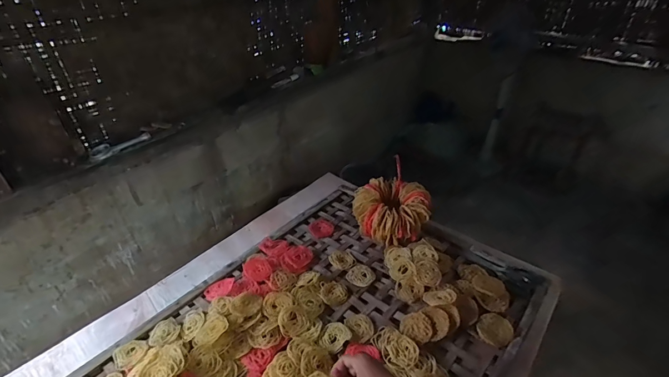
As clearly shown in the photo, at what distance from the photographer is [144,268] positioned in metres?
1.338

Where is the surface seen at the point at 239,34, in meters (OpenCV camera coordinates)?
(-0.373, -0.607, 1.407)

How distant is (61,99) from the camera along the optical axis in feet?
3.475

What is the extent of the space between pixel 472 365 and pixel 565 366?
37.68 inches

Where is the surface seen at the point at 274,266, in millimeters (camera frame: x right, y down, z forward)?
(-146, 188, 866)

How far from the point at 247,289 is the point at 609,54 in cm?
184.0

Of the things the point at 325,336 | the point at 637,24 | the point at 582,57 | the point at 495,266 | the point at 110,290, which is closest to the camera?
the point at 325,336

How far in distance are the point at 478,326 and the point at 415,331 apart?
126mm

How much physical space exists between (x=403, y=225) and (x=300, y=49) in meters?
1.158

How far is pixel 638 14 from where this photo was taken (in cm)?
146.4

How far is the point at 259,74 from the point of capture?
1540 mm

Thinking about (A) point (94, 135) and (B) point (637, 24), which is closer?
(A) point (94, 135)

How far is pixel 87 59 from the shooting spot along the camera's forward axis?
3.518 feet

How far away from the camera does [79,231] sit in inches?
44.57

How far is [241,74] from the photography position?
147.0cm

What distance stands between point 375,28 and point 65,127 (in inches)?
61.15

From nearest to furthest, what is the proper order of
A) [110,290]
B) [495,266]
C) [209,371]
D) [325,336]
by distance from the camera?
[209,371] → [325,336] → [495,266] → [110,290]

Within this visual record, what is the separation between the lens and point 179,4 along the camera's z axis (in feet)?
3.955

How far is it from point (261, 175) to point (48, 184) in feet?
2.702

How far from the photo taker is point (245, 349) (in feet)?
2.306

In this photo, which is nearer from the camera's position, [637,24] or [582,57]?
[637,24]

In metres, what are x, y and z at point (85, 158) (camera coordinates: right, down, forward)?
(-0.774, -0.092, 1.110)

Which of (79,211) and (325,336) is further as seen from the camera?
(79,211)
